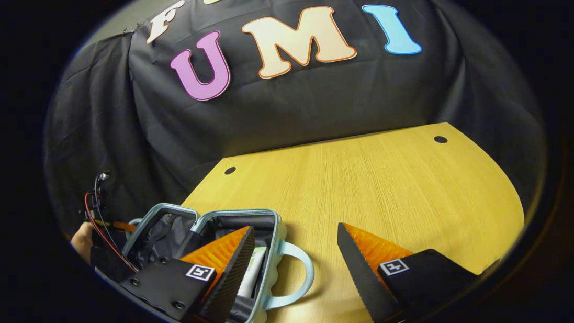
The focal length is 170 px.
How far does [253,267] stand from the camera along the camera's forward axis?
27.5 centimetres

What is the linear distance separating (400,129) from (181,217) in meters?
0.914

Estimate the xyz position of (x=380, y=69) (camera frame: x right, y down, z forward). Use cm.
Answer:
(34.7, -39.0, 46.2)

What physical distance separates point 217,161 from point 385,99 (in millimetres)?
840

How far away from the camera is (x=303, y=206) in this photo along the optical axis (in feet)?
1.381

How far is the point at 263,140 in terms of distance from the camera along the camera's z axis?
702mm

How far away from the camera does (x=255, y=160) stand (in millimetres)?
711

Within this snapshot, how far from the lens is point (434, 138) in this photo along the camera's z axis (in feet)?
1.514

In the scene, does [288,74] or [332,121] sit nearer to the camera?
[288,74]

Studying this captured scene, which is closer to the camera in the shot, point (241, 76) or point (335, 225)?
point (335, 225)

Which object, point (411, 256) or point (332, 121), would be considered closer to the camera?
point (411, 256)

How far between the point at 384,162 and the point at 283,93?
447 mm

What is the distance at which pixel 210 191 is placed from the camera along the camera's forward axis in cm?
62.1

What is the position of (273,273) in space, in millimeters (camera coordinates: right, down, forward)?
(-27, 235, 243)

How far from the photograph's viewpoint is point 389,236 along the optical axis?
264 millimetres

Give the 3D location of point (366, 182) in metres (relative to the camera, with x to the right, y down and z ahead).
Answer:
(0.218, 0.067, 0.420)

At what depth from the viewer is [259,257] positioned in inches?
11.76

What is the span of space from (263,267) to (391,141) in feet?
2.030

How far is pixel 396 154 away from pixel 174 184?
1126 mm

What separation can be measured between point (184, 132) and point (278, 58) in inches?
23.17

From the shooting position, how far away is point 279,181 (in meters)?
0.542

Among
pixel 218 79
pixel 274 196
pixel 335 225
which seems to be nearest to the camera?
pixel 335 225

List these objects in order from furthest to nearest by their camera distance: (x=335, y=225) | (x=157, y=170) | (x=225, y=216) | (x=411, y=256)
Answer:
(x=157, y=170) > (x=225, y=216) > (x=335, y=225) > (x=411, y=256)
